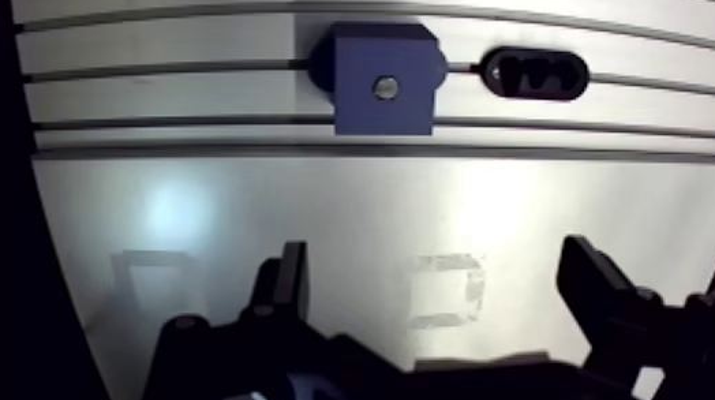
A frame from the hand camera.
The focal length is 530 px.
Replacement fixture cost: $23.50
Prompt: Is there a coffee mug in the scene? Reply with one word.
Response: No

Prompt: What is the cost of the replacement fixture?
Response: The replacement fixture costs $23.50.

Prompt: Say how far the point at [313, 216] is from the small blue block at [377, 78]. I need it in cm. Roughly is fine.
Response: The direct distance between the point at [313, 216] and the small blue block at [377, 78] works out to 17 cm.

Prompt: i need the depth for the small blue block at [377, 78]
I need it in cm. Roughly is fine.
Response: Seen from the camera, the small blue block at [377, 78] lies at a depth of 37 cm.

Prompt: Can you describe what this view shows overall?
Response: A black two-fingered gripper is open above a shiny metallic work surface. Farther back, a blue-purple block with a round metal piece in its face sits on a grooved section, next to a black oval part with openings in it.

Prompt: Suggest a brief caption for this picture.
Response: Open gripper over a metal workbench

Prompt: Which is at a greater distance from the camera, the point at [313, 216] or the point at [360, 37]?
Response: Comparing the point at [313, 216] with the point at [360, 37], the object at greater depth is the point at [313, 216].

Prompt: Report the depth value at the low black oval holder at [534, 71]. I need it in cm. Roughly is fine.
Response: In this image, the depth of the low black oval holder at [534, 71] is roughly 42 cm.

